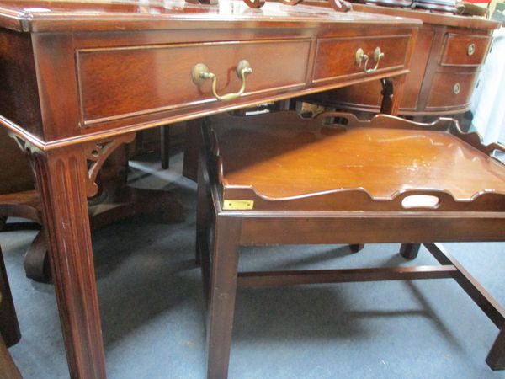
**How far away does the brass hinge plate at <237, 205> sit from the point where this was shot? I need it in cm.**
Roughly 128.3 centimeters.

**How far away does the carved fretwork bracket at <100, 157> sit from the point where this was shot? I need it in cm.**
Roughly 111.2 centimeters.

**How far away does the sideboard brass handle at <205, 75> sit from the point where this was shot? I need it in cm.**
Roughly 115.7 centimeters.

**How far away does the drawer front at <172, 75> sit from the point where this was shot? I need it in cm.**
Roughly 112.5 centimeters.

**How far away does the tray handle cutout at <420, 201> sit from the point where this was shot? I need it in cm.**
Roughly 141.8 centimeters.

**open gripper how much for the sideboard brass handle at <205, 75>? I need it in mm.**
Roughly 100 millimeters.

